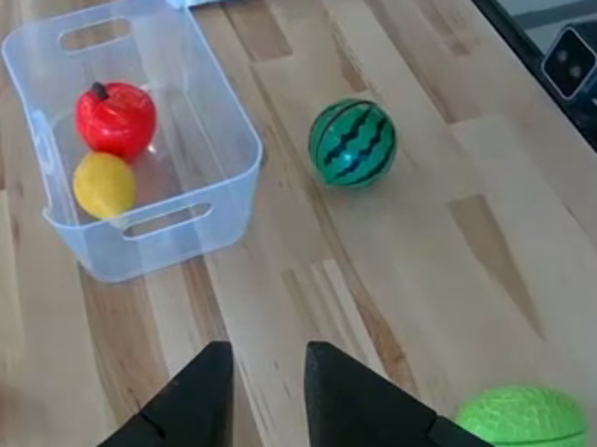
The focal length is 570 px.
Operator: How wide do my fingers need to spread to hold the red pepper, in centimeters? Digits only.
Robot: 5.7
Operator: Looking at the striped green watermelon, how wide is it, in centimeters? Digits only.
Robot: 6.0
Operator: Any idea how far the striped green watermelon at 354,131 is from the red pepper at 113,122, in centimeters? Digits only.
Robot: 16.9
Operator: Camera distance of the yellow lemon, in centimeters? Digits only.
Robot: 39.0
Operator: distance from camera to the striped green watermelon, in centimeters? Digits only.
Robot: 39.4
